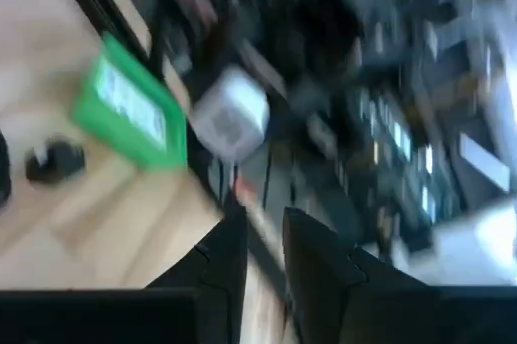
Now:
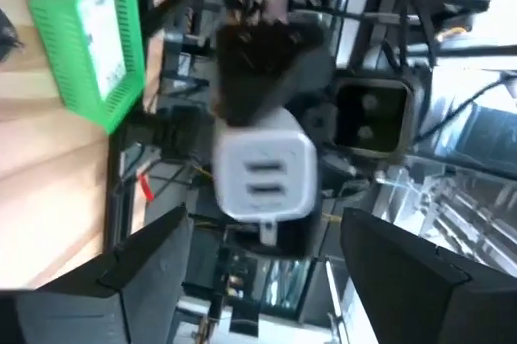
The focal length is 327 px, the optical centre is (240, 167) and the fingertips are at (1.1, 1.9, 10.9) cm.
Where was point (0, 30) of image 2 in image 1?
[71, 153]
